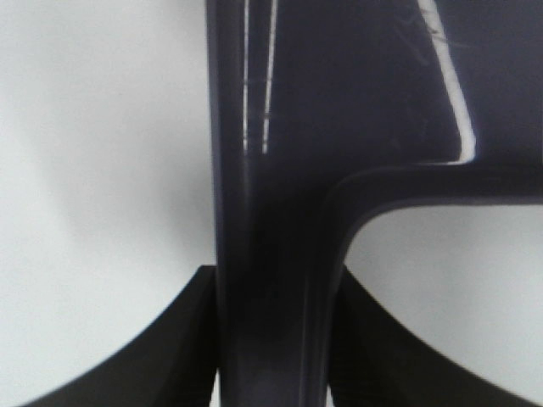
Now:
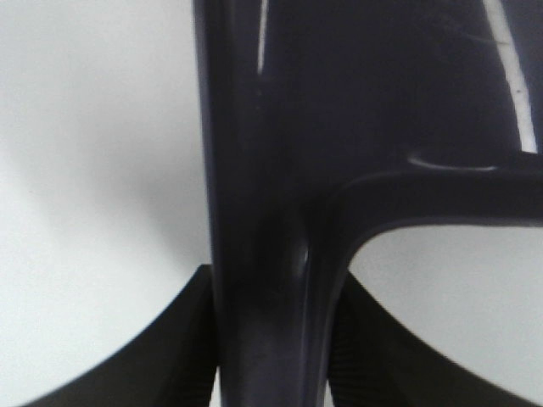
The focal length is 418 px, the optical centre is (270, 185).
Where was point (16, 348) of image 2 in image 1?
[39, 283]
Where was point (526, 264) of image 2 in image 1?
out of view
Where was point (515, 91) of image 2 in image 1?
out of view
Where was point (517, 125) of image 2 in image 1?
out of view
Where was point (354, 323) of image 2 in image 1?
on the gripper
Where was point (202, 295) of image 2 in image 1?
on the gripper
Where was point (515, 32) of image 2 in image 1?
out of view
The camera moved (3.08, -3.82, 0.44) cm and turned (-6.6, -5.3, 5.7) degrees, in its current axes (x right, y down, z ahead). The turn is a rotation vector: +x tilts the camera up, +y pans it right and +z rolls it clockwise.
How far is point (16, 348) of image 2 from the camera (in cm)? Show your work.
Same point in image 1: (39, 283)
Lens distortion: small
Without the rotation = (39, 283) rotated by (6.6, 5.3, -5.7) degrees = (99, 249)
Shift in y = 249 - 348 = -99 px
Pixels from centre = 249 - 185 = 64 px
Depth = (focal length · move down - pixels from centre · move ahead) / shift = (418 · (-3.82) - 64 · 0.44) / (-99) = (-1596.76 - 28.16) / (-99) = -1624.92 / (-99) = 16.4 cm
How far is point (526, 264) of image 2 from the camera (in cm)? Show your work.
Same point in image 1: out of view, so can't triangulate
Estimated depth ≈ 12.6 cm
